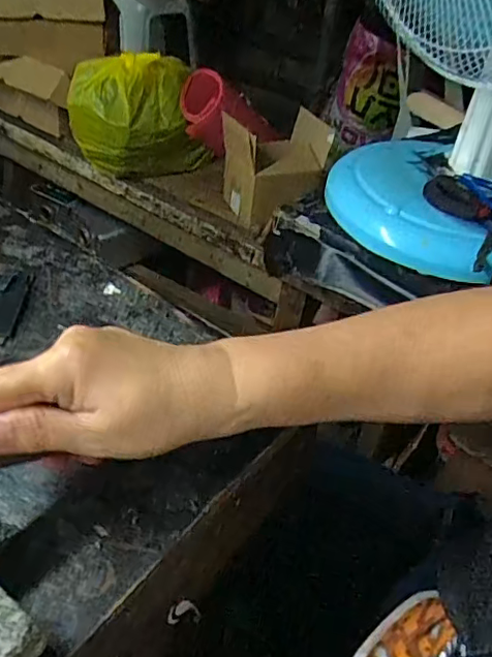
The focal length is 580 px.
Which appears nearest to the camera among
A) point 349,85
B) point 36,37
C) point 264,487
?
point 264,487

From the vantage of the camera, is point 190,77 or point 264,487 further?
point 190,77

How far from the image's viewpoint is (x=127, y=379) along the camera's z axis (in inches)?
10.36

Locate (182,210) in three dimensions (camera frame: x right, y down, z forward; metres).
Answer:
(-0.122, -0.228, 1.109)

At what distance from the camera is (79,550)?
0.286m

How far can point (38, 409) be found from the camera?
0.259m

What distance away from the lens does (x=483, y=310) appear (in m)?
0.319

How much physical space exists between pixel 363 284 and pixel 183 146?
571 mm

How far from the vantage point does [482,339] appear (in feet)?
1.001

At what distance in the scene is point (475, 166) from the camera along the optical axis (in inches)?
28.02

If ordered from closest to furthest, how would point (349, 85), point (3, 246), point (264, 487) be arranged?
point (264, 487), point (3, 246), point (349, 85)

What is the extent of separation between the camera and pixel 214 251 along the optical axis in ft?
3.557

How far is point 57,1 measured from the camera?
1.143 meters

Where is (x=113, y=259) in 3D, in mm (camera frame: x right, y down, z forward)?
(-315, -163, 1366)

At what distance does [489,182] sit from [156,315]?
49.3 centimetres

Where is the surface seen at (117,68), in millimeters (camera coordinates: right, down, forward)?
(-237, -480, 1066)

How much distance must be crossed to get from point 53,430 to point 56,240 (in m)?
0.272

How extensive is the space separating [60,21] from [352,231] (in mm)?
870

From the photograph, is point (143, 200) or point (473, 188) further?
point (143, 200)

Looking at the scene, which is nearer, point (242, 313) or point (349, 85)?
point (242, 313)

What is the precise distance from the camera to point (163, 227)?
3.762 feet

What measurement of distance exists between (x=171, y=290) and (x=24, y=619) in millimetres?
1115

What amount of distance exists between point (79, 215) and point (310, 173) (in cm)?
59.8
